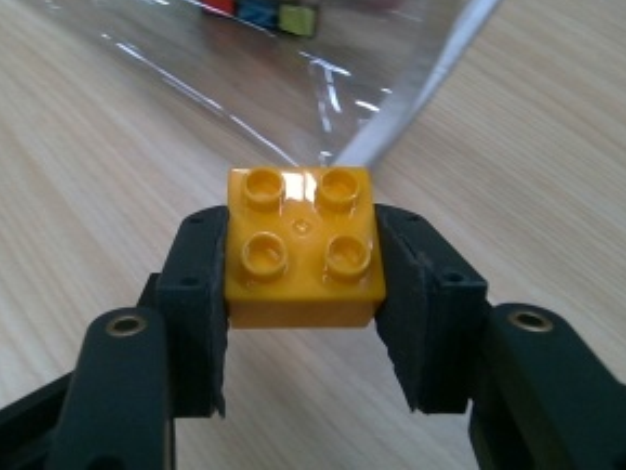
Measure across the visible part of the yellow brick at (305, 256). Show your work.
True span ≈ 2.9 cm
Endpoints: (305, 170), (305, 325)
Span in pixels = 325 - 170 = 155 px
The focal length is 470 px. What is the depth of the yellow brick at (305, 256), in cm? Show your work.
Depth = focal length · true span / span in pixels = 470 · 2.9 / 155 = 8.8 cm
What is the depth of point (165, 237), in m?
0.161
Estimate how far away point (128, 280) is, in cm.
15.2
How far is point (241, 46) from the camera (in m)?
0.214
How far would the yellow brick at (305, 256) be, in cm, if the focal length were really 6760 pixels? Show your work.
Depth = focal length · true span / span in pixels = 6760 · 2.9 / 155 = 126.5 cm
